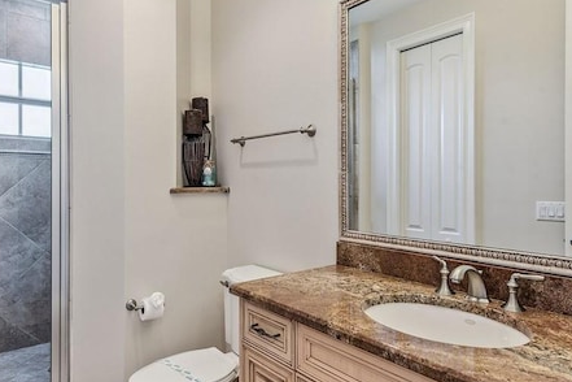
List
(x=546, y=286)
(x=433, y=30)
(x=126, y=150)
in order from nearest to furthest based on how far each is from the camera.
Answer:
(x=546, y=286), (x=433, y=30), (x=126, y=150)

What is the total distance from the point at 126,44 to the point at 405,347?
1.87 m

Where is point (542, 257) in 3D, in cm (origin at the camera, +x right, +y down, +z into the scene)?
(70, 18, 109)

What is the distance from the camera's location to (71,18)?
205 centimetres

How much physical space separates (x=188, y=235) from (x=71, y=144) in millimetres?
783

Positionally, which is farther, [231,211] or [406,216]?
[231,211]

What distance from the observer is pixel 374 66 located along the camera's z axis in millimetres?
1541

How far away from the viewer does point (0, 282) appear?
2.35 metres

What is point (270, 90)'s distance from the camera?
2.00 metres

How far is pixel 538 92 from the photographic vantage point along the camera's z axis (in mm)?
1119

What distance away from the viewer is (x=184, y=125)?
2.22 metres

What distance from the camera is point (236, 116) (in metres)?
2.23

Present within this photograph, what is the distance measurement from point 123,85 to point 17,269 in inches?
53.3

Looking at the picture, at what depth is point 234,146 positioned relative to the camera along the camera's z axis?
2277mm

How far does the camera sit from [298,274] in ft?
4.90

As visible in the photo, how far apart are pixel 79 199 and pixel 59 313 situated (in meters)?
0.63

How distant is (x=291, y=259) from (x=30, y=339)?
5.58ft

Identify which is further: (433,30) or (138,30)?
(138,30)

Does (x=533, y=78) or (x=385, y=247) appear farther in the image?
(x=385, y=247)

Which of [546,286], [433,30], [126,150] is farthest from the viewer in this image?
[126,150]

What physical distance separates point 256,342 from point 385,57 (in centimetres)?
114

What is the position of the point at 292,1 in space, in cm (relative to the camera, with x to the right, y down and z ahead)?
(3, -91, 187)

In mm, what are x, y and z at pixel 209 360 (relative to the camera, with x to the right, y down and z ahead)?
(-358, 787, 1835)
